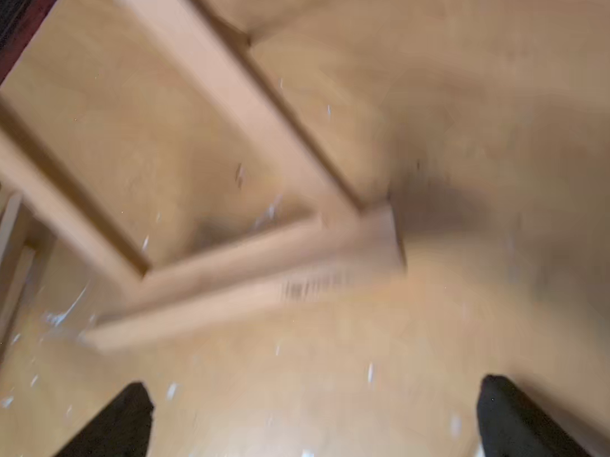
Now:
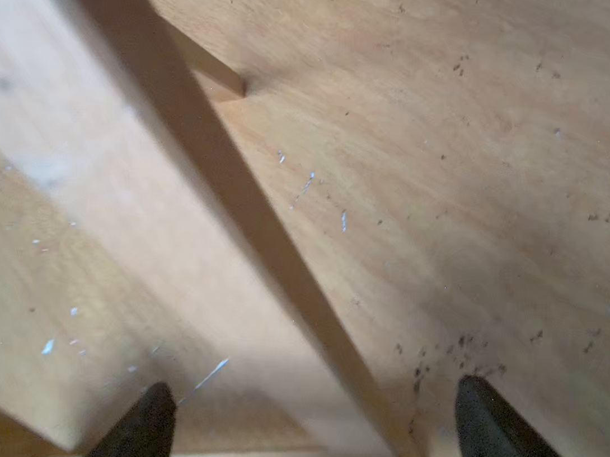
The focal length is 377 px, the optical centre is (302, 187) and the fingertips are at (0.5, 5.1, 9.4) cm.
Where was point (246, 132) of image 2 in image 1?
[254, 70]
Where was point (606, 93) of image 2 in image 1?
out of view
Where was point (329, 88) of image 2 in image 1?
[310, 23]
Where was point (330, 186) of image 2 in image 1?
[317, 90]
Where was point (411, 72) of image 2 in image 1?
out of view
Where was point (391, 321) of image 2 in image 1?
[366, 167]
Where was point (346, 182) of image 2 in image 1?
[328, 84]
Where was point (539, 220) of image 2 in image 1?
[470, 69]
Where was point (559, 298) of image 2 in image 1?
[486, 118]
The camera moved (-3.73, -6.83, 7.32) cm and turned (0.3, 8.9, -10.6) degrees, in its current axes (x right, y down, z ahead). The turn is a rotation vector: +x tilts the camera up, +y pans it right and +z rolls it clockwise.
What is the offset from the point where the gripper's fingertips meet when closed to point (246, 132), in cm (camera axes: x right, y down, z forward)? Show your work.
Same point in image 1: (254, 70)
Lens distortion: small, but non-square pixels can throw off triangulation
Depth: about 24.1 cm
Right of the camera: about -3.6 cm
Down from the camera: about -3.3 cm
Offset = (right, down, depth) - fingertips = (-3.6, -3.3, 24.1) - (0.5, 5.1, 9.4) = (-4.1, -8.4, 14.7) cm
Would the fingertips close on that exact spot? no
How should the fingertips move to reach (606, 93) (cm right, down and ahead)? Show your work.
Same point in image 1: out of view, so can't triangulate
Depth: about 20.7 cm
Right of the camera: about 16.7 cm
Down from the camera: about -4.9 cm
Offset = (right, down, depth) - fingertips = (16.7, -4.9, 20.7) - (0.5, 5.1, 9.4) = (16.2, -10.0, 11.3) cm
Would the fingertips close on that exact spot? no
